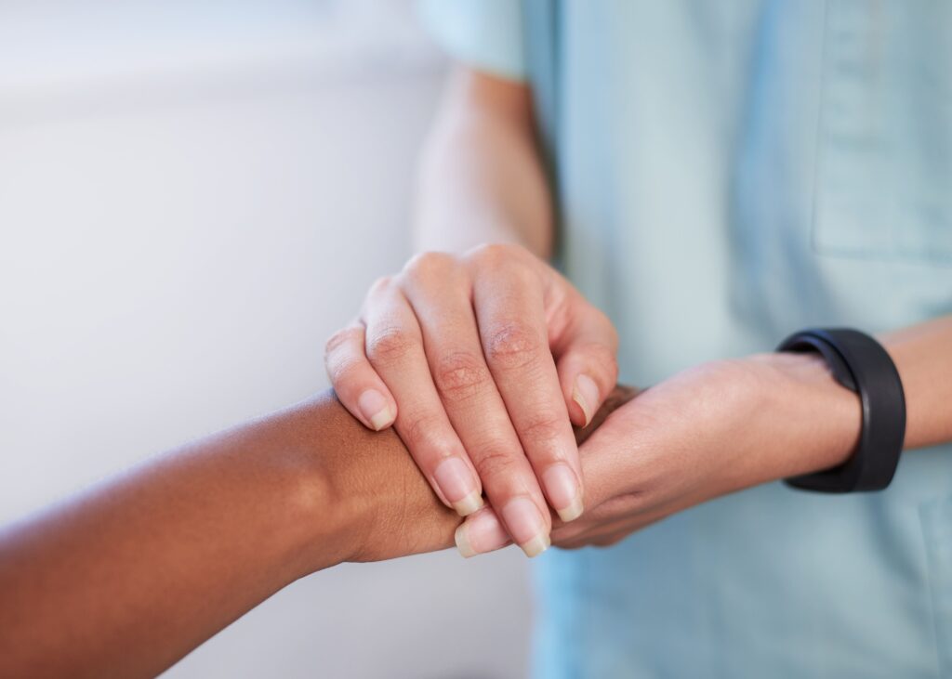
(1) Give me the depth of the black wristband near column 876, row 402. Answer in cm.
Solution: roughly 44.4 centimetres
